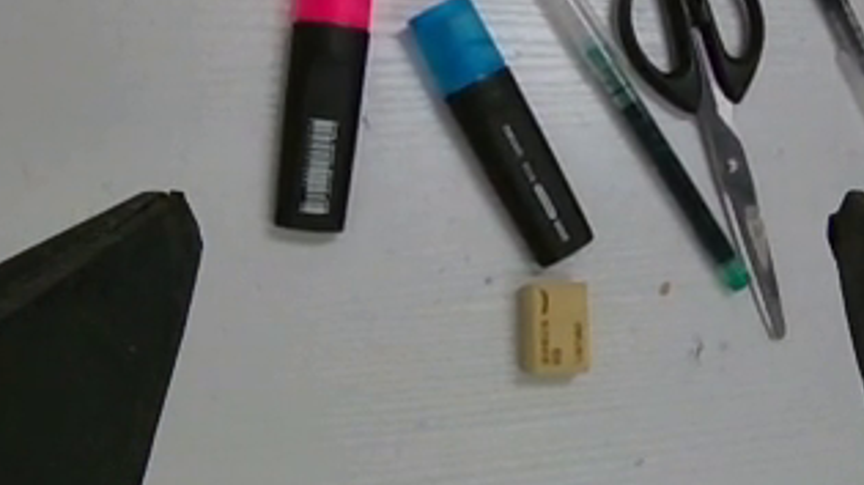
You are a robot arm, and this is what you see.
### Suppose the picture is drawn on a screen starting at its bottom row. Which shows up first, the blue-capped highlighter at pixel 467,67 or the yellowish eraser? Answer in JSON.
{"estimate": "the yellowish eraser"}

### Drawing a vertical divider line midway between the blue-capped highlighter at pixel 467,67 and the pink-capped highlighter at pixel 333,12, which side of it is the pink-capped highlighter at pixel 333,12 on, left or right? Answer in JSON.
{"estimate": "left"}

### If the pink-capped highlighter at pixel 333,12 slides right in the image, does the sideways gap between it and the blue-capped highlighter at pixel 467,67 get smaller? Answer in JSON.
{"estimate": "yes"}

